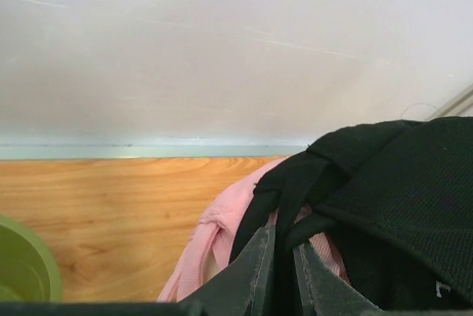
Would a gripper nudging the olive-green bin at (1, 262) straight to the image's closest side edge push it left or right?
Left
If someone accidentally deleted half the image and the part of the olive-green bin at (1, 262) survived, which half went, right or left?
Right
